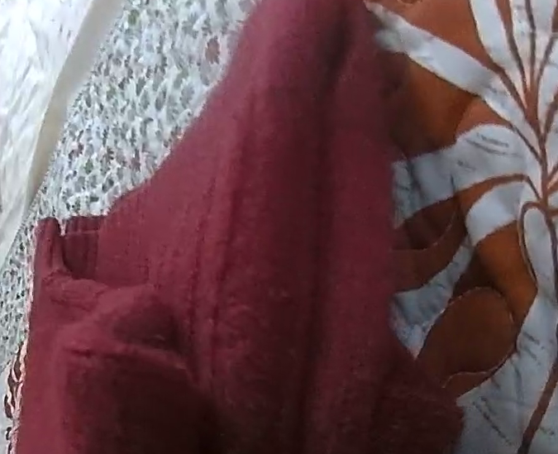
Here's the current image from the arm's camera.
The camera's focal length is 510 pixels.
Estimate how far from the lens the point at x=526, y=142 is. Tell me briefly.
The camera is 8.3 cm from the point at x=526, y=142.
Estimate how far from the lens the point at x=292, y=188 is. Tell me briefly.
The camera is 9.0 cm from the point at x=292, y=188.
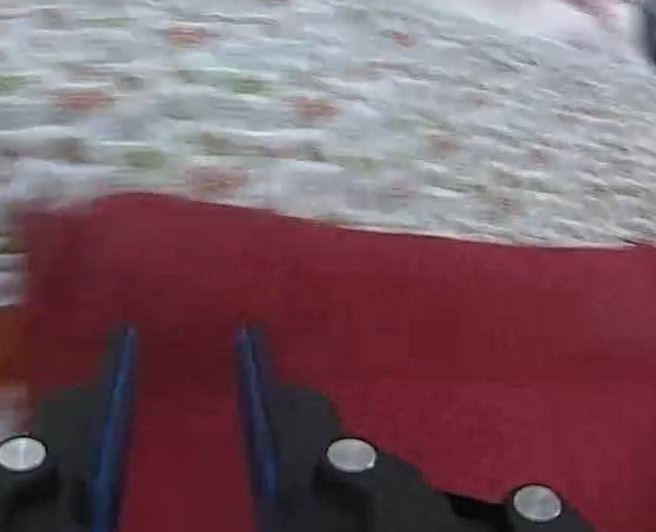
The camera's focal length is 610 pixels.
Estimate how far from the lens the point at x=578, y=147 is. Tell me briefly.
The camera is 38.5 cm from the point at x=578, y=147.
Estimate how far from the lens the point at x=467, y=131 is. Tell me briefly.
The camera is 31.4 cm from the point at x=467, y=131.
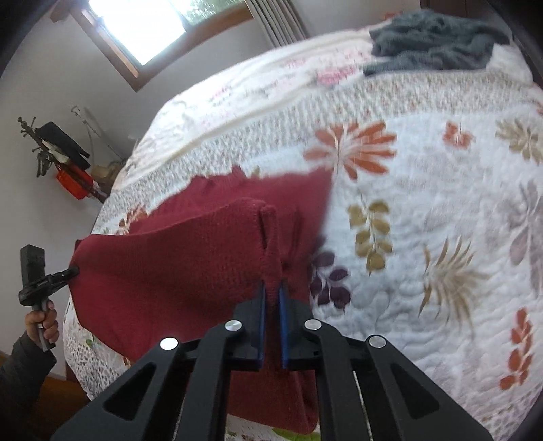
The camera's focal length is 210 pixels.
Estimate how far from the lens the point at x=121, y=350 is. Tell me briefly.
The camera is 18.0 cm from the point at x=121, y=350.
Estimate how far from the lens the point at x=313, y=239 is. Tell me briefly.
The camera is 23.6 cm from the point at x=313, y=239.
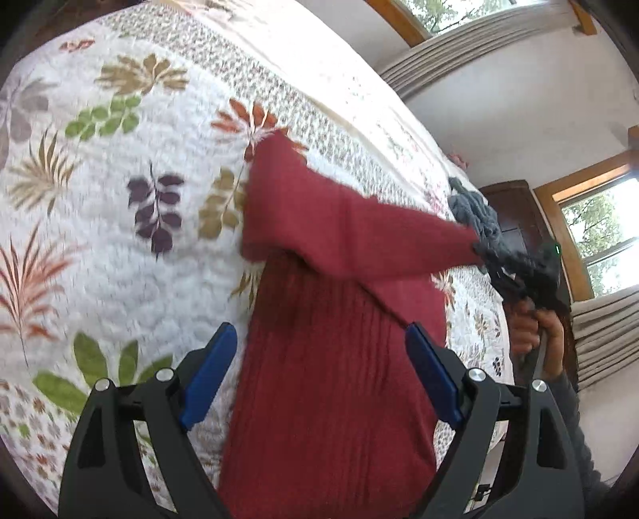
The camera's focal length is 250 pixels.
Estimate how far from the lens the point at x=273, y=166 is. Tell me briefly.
The camera is 25.7 cm from the point at x=273, y=166.
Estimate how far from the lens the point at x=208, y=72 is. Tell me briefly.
The camera is 25.7 cm from the point at x=208, y=72.
